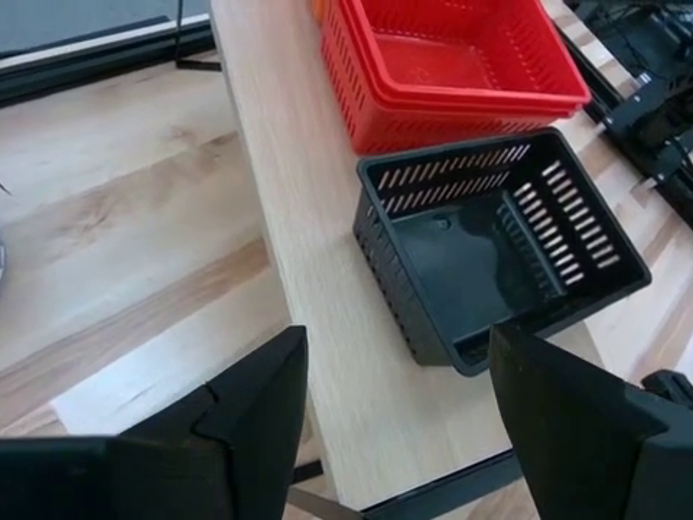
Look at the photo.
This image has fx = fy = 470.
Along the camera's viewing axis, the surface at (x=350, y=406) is 227mm out.
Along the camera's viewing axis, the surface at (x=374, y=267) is 257mm out.
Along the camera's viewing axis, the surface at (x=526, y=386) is 86mm out.
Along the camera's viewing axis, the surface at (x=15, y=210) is 351mm out.
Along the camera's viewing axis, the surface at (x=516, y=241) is 314mm out.
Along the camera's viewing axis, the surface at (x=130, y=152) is 403mm out.
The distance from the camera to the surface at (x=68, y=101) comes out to 402mm.
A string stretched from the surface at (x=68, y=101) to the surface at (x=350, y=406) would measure 361mm.
